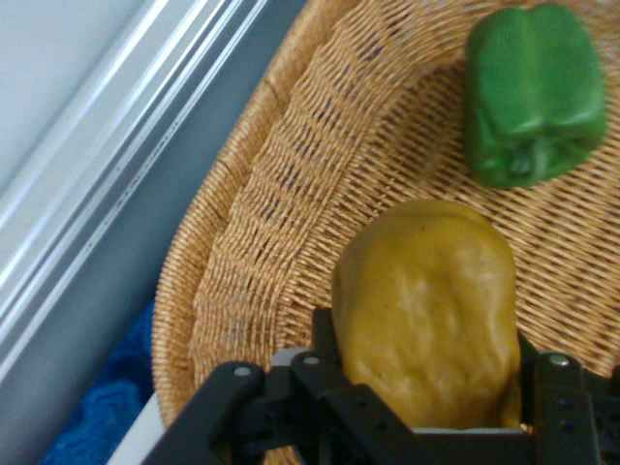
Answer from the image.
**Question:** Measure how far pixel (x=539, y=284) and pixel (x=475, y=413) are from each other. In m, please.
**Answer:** 0.200 m.

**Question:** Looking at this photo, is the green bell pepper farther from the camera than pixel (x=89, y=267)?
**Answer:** Nope.

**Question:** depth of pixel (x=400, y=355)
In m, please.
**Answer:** 0.139 m.

